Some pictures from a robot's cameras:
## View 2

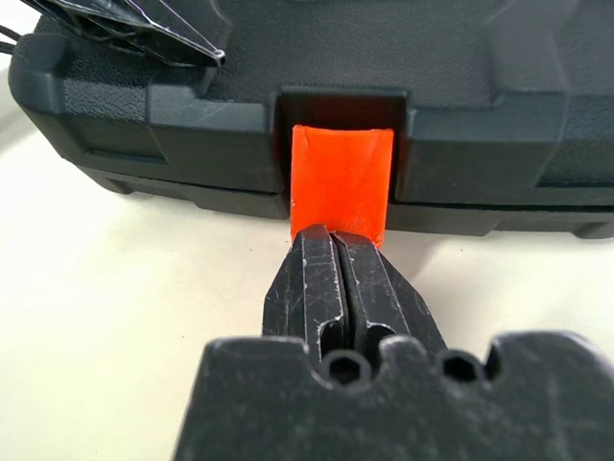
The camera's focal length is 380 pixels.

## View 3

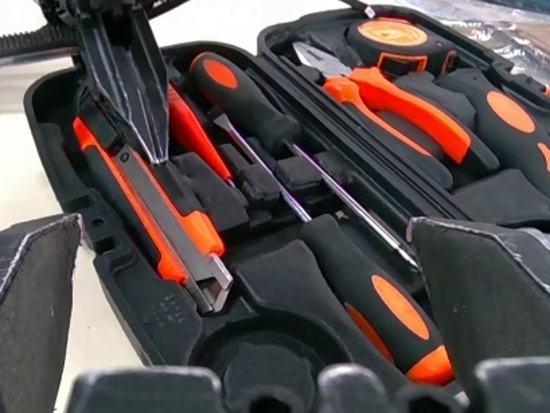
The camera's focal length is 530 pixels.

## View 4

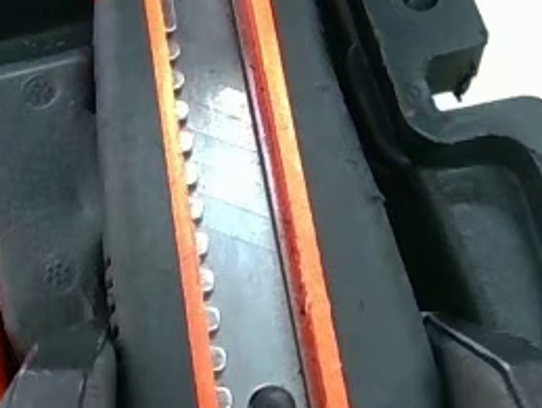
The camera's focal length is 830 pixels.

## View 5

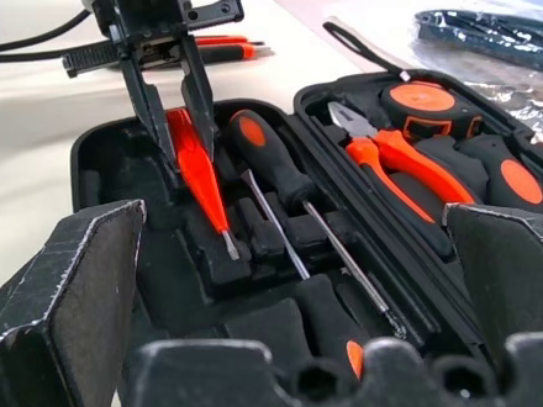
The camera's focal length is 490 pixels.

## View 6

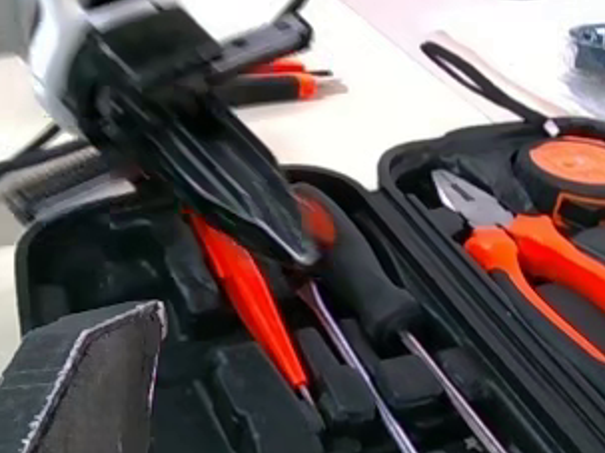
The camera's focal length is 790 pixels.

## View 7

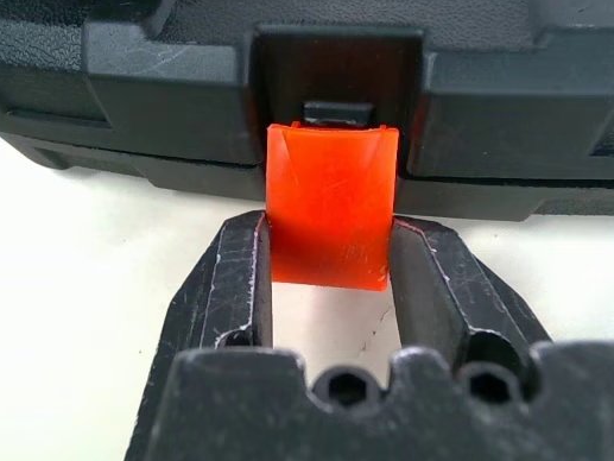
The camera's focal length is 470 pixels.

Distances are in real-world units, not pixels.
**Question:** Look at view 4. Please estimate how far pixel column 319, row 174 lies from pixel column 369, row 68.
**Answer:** I get 1.5 centimetres.

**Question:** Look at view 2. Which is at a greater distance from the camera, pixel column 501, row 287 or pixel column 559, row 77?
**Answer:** Pixel column 501, row 287, by depth.

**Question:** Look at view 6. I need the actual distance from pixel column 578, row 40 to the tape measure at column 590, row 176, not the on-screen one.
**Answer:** Roughly 16.9 centimetres in a straight line.

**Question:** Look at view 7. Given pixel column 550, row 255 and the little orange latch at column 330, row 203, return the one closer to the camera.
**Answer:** The little orange latch at column 330, row 203, I think.

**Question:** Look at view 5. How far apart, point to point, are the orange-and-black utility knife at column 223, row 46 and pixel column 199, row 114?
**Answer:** Roughly 17.6 centimetres in a straight line.

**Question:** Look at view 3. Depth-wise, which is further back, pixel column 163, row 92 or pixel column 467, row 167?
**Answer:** I think pixel column 467, row 167.

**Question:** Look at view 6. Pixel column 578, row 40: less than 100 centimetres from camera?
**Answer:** yep

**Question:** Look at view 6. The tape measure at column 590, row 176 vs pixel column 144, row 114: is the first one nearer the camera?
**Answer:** nope

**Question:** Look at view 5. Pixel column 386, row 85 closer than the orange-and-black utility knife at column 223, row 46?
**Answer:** yep

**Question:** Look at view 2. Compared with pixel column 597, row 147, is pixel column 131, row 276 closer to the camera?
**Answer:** nope

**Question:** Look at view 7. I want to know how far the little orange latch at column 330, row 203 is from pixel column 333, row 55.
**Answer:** My estimate is 3.2 centimetres.

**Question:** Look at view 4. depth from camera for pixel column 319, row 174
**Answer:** Maybe 10.8 centimetres.

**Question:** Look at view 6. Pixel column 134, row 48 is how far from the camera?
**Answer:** 26.8 centimetres.

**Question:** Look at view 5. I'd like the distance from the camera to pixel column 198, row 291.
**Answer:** I'd say 24.0 centimetres.

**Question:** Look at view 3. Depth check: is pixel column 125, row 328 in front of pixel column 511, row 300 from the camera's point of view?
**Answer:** nope

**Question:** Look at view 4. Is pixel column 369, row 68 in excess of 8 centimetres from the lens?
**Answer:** yep

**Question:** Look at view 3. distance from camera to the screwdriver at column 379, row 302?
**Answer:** Looks like 21.7 centimetres.

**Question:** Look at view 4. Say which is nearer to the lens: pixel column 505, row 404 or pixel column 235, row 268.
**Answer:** Pixel column 505, row 404.

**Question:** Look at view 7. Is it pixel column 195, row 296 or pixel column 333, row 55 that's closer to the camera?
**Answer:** Closer: pixel column 195, row 296

